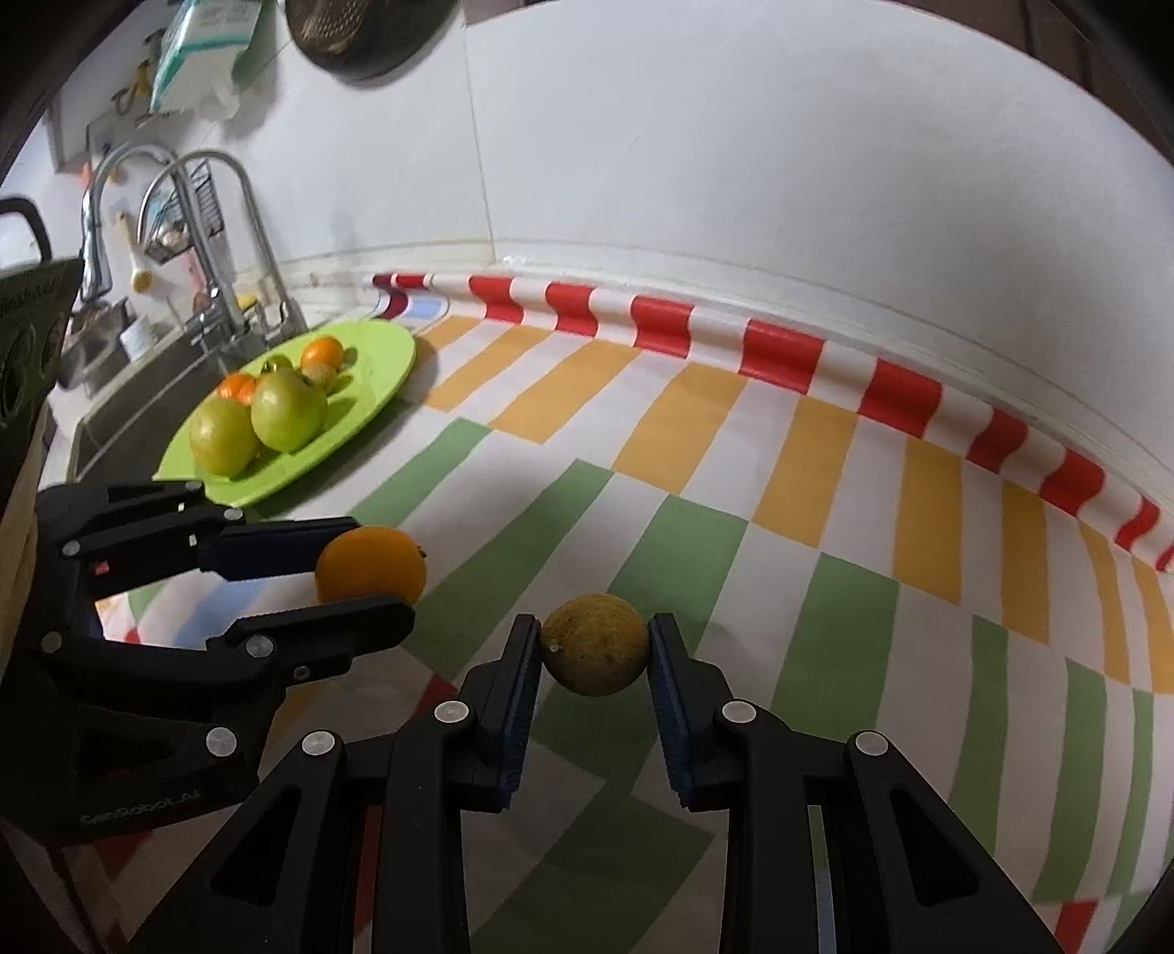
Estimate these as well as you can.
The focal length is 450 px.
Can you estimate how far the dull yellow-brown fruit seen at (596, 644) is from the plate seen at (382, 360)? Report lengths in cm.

26.2

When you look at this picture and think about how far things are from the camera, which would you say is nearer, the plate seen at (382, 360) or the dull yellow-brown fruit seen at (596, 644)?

dull yellow-brown fruit

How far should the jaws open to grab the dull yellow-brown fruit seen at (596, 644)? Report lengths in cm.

2.7

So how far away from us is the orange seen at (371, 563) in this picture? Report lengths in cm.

11.7

